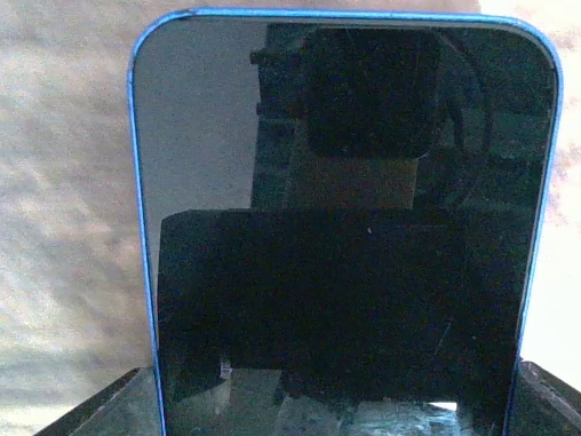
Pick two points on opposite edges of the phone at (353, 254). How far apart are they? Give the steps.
Actual size: about 6.9 cm
Opposite edges: (145, 254), (534, 254)
Size in the image = 534 - 145 = 389 px
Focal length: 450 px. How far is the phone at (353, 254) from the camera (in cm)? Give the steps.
Depth = focal length * actual size / size in the image = 450 * 6.9 / 389 = 8.0 cm
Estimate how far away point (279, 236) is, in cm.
7.8
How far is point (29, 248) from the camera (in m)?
0.085
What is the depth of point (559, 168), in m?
0.102
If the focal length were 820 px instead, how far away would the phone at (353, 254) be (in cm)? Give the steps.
Depth = focal length * actual size / size in the image = 820 * 6.9 / 389 = 14.5 cm
